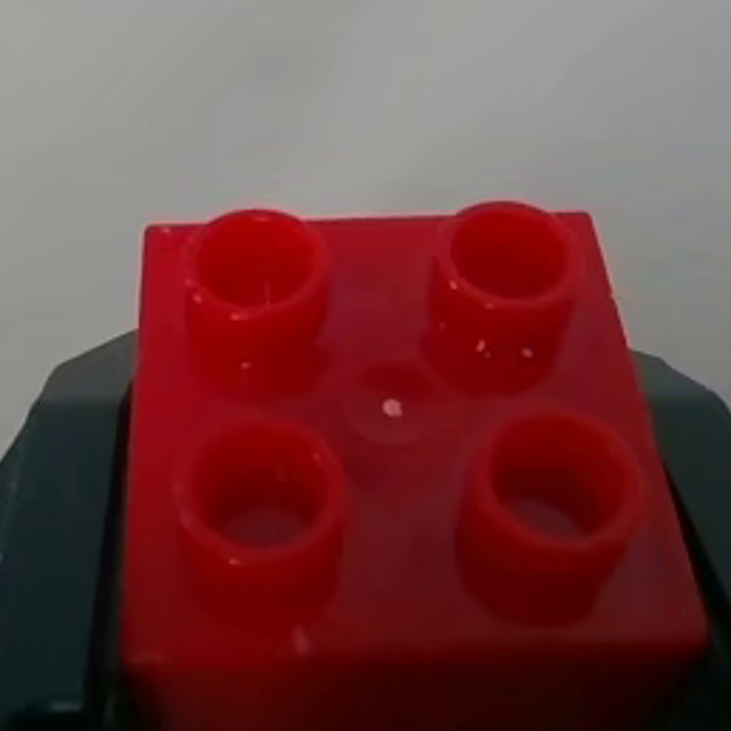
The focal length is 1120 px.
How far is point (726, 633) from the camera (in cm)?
6.1
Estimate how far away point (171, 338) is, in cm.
7.3
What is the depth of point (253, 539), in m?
0.06
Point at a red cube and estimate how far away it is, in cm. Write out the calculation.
Location: (412, 596)
Edge pixels: (126, 530), (675, 517)
Apparent span = sqrt((675 - 126)^2 + (530 - 517)^2) = 549 px
Actual span ≈ 3.2 cm
Depth = focal length * actual span / apparent span = 1120 * 3.2 / 549 = 6.5 cm
